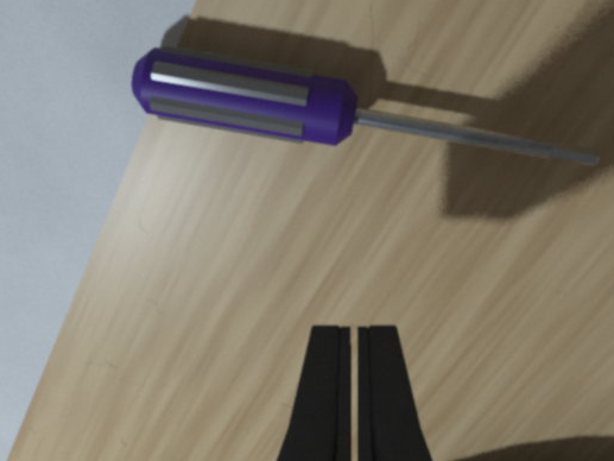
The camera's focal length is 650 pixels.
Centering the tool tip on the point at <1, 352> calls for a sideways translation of 10 centimetres left.
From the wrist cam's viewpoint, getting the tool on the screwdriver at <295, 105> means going up.
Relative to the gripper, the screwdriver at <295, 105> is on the left.
